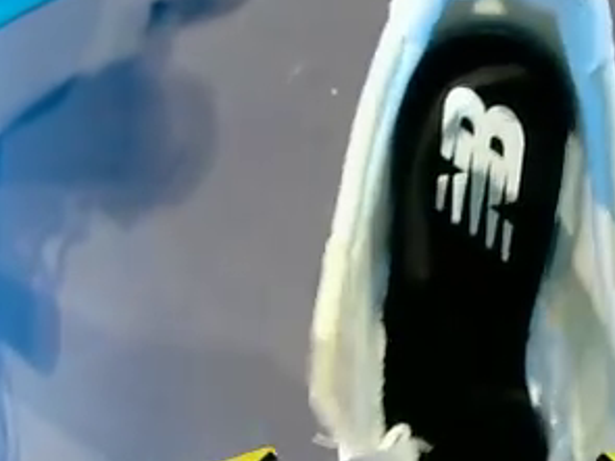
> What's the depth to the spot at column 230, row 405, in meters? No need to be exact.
0.24
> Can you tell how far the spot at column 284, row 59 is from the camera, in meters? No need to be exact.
0.21
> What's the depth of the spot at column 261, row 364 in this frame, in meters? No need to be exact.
0.23
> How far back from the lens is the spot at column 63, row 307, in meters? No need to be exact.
0.29
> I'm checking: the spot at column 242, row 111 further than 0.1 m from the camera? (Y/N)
Y
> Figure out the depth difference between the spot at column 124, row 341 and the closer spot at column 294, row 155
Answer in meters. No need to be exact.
0.06
